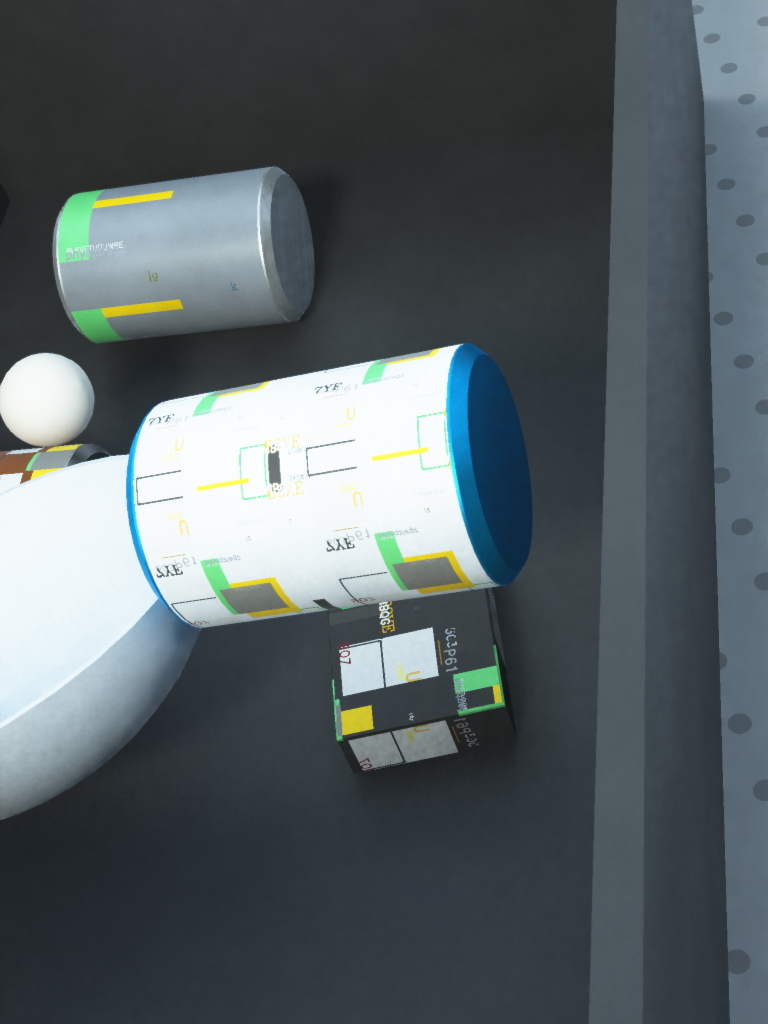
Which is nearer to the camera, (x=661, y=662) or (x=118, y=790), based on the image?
(x=661, y=662)

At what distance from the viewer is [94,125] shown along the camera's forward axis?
2.873ft

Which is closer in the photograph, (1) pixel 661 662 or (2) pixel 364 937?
(1) pixel 661 662

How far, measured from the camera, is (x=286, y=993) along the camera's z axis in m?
0.571

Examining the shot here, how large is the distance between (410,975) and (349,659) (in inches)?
4.83

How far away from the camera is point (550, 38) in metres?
0.803

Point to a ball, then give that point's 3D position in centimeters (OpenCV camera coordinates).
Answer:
[46, 400], at (-13.9, -4.6, 66.9)

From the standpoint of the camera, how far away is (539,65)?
32.13 inches

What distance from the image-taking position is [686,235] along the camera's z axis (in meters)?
0.616

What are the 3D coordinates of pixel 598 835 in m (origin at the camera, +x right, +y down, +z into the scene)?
(0.045, 0.067, 0.337)

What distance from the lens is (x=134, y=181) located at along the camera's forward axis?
90.3 centimetres

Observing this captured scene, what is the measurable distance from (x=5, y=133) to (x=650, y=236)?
0.528 m

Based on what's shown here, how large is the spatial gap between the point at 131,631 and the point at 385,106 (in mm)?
430

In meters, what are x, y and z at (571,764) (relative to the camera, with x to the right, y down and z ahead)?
(0.069, 0.094, 0.601)

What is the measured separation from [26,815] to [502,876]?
0.198m

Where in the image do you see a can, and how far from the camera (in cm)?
[332,489], 46.7 cm

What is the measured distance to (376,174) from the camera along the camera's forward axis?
2.809 ft

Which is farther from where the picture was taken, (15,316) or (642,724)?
(15,316)

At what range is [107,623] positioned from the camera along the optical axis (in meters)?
0.631
